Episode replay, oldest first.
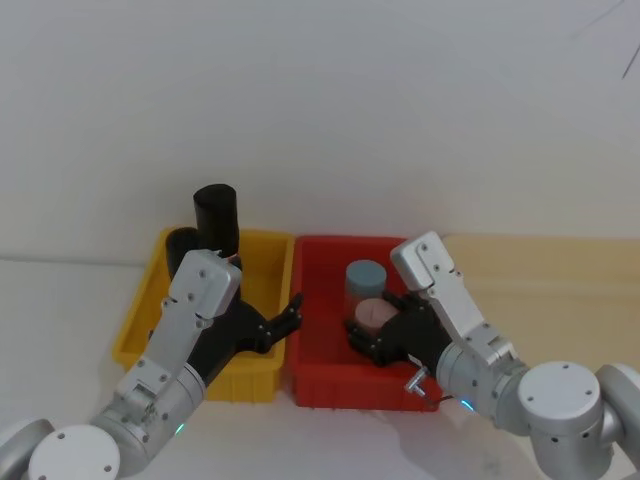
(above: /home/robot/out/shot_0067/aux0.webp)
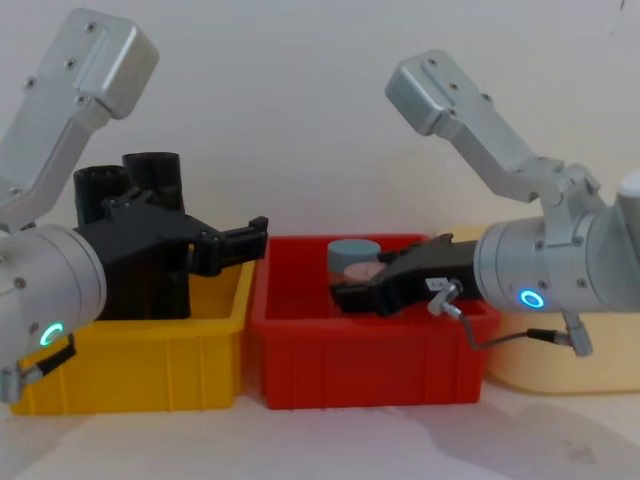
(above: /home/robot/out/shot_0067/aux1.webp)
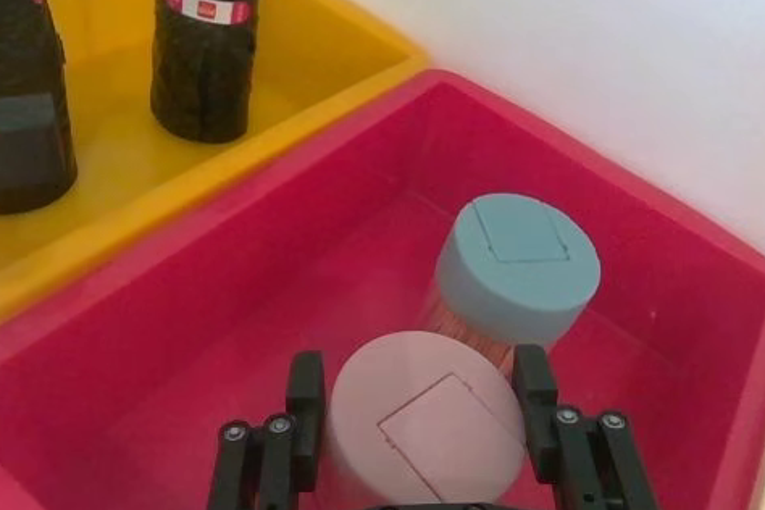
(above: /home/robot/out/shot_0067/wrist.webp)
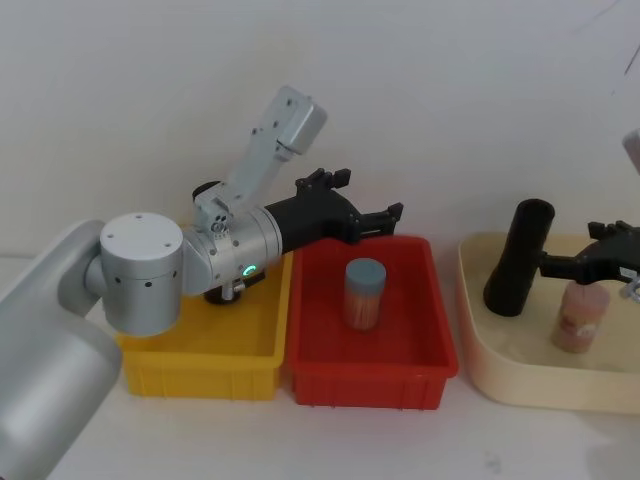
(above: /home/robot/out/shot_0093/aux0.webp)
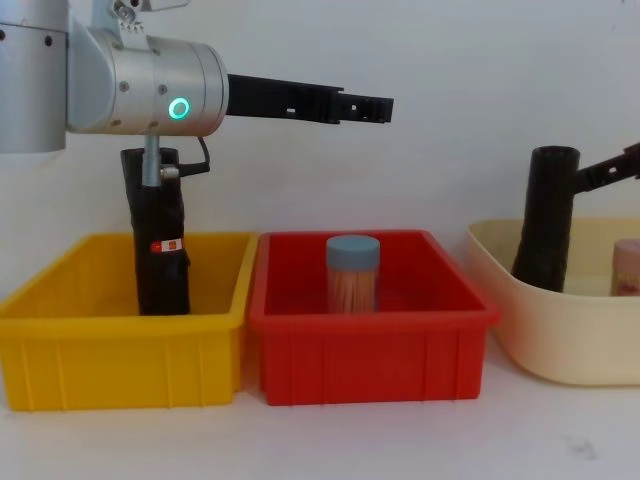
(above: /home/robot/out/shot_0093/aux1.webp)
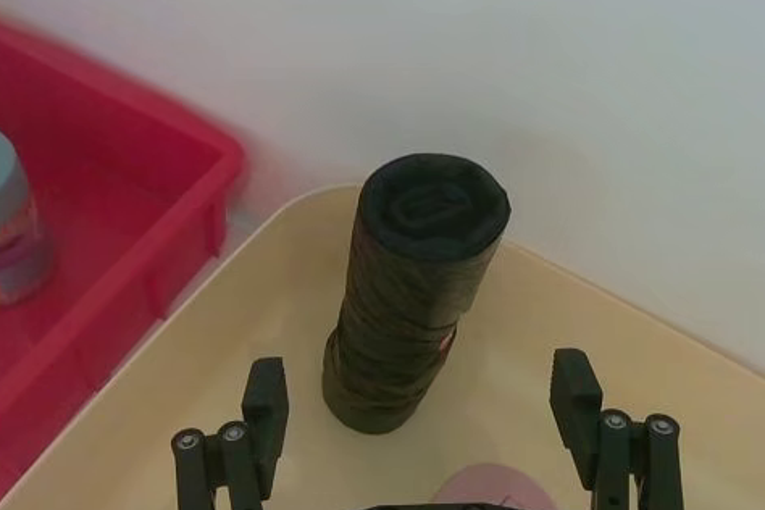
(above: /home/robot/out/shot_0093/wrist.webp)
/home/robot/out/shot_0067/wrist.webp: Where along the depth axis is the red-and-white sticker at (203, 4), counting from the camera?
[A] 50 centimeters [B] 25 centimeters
[B]
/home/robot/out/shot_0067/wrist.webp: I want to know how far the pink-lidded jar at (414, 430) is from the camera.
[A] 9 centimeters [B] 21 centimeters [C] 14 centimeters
[C]
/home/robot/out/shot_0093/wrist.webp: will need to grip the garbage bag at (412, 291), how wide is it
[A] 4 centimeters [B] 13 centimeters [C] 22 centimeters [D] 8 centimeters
[A]
